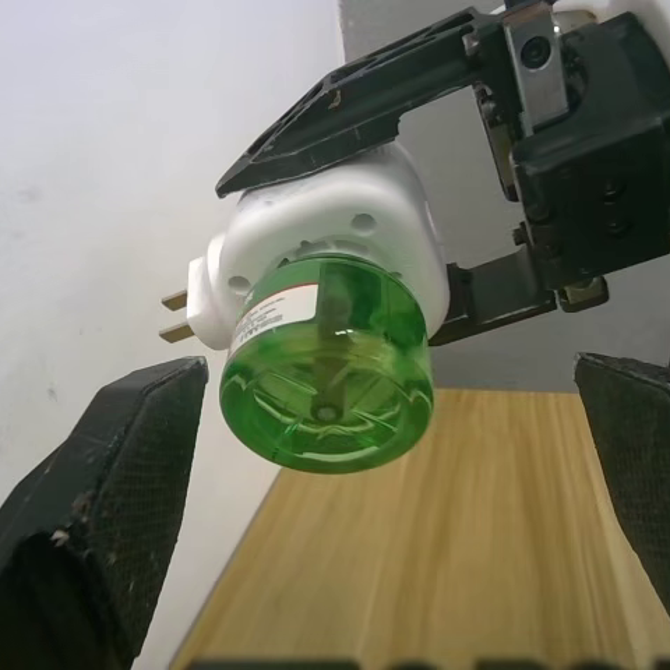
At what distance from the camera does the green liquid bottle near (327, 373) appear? 10.2 cm
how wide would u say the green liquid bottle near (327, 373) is 3.8 cm
